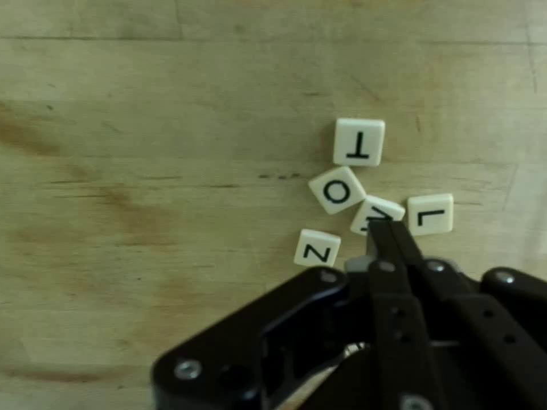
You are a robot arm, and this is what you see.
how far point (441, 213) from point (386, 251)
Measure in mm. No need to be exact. approximately 52 mm
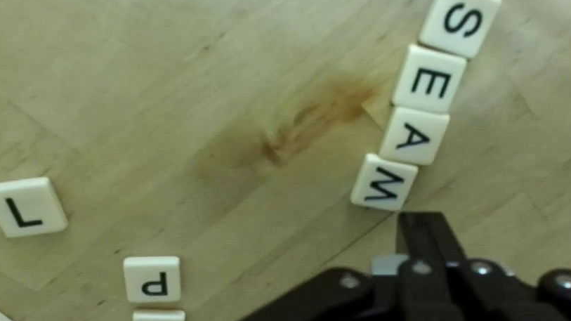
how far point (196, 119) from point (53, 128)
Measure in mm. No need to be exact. approximately 41 mm
